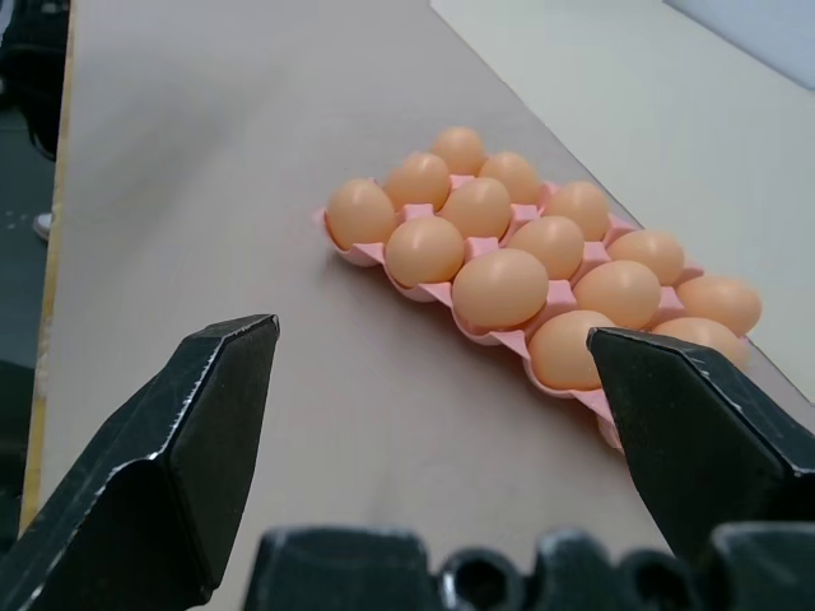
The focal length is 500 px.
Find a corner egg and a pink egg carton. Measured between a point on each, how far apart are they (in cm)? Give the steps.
Corner egg: at (425, 247), depth ≈ 26.2 cm
Pink egg carton: at (366, 255), depth ≈ 27.9 cm
Gap in the image plane ≈ 3.2 cm
Depth gap = 27.9 − 26.2 = 1.7 cm
Distance = √(gap in the image plane² + depth gap²) = √(3.2² + 1.7²) = 3.6 cm
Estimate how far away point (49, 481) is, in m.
0.207
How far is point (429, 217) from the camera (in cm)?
27.8
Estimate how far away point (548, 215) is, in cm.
31.3
